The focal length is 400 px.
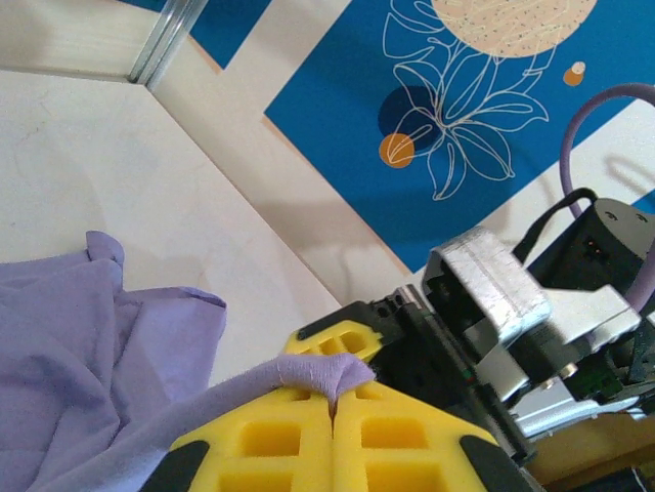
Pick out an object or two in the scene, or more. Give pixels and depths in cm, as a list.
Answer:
- t-shirt [82, 349]: 31.9 cm
- pale table [124, 174]: 58.3 cm

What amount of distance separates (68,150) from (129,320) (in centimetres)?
28.4

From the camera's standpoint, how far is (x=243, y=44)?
0.733m

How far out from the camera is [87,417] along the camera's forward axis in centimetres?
28.6

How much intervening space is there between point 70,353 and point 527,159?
652 mm

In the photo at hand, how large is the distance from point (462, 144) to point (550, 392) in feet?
1.311

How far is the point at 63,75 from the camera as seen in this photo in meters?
0.662

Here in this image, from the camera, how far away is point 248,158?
0.794m

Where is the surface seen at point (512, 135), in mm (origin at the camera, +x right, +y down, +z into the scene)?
(293, -174, 637)

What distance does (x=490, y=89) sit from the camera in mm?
628

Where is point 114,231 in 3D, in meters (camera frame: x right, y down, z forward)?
(-0.270, -0.018, 0.505)

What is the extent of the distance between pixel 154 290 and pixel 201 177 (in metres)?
0.298

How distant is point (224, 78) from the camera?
0.763 m

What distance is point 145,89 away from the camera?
2.534ft

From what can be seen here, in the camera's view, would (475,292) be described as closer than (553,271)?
Yes

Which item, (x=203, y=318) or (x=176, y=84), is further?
(x=176, y=84)

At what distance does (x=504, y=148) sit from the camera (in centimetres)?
64.6

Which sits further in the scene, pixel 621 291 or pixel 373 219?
pixel 373 219
